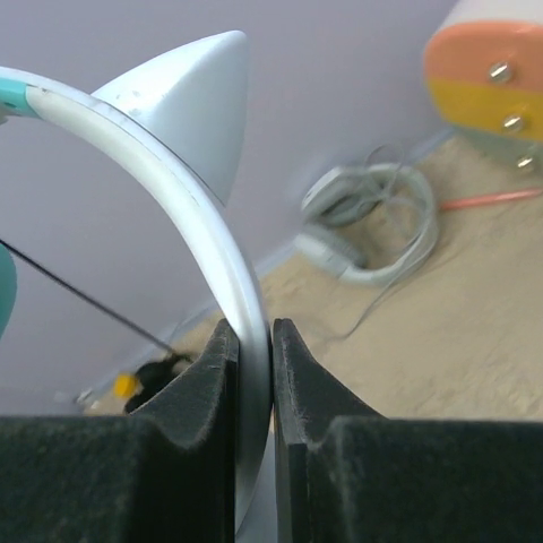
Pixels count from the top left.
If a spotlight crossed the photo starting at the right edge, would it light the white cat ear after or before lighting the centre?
after

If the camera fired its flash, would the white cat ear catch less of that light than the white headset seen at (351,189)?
no

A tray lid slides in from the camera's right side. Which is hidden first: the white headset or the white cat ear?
the white headset

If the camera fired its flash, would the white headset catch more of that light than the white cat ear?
no

